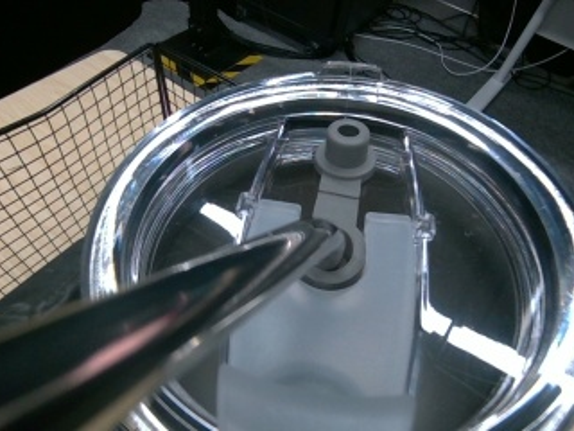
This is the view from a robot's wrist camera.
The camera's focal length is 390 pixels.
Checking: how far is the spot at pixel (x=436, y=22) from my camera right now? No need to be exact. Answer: 197 centimetres
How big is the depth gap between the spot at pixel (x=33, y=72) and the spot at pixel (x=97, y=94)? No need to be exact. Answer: 55 centimetres
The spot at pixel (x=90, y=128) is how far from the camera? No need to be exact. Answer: 46 centimetres
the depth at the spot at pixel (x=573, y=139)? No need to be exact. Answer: 158 centimetres
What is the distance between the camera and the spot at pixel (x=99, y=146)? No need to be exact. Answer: 44 centimetres
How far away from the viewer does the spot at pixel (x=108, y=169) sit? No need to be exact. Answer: 43 centimetres
